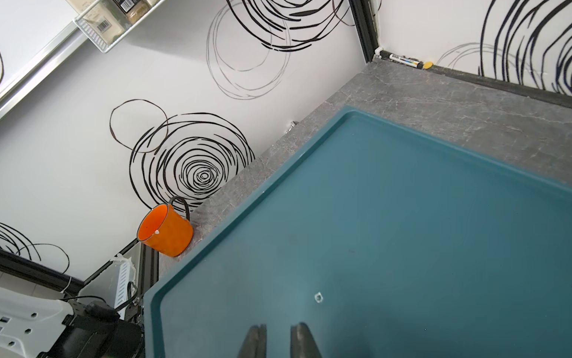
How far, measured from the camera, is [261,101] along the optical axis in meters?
0.645

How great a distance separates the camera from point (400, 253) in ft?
0.385

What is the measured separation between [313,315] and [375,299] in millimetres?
29

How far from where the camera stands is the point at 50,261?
0.626m

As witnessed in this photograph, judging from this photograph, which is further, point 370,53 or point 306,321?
point 370,53

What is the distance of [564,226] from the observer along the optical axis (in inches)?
3.77

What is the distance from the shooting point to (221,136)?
64.7 centimetres

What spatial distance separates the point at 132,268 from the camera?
602 millimetres

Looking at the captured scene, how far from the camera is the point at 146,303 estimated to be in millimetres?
161

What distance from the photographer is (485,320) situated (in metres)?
0.089

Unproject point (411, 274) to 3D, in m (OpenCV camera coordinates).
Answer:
(0.055, 0.039, 0.109)

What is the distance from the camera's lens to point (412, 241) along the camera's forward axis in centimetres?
11.8

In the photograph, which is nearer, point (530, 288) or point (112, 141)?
point (530, 288)

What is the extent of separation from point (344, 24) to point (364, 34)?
5.6 centimetres

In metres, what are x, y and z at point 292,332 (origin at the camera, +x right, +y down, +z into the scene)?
(0.002, 0.053, 0.090)

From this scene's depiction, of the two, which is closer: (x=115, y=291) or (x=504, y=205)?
(x=504, y=205)

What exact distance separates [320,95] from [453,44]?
30.4 cm

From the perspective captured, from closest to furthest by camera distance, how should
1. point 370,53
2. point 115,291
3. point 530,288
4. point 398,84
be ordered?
point 530,288, point 398,84, point 115,291, point 370,53

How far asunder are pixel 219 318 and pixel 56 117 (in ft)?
1.951

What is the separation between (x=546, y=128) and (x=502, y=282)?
368mm

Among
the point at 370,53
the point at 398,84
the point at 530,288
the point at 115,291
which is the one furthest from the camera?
the point at 370,53

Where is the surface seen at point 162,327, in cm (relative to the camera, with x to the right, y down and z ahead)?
(-7.8, 8.7, 14.9)

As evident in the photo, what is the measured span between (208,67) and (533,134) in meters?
0.575
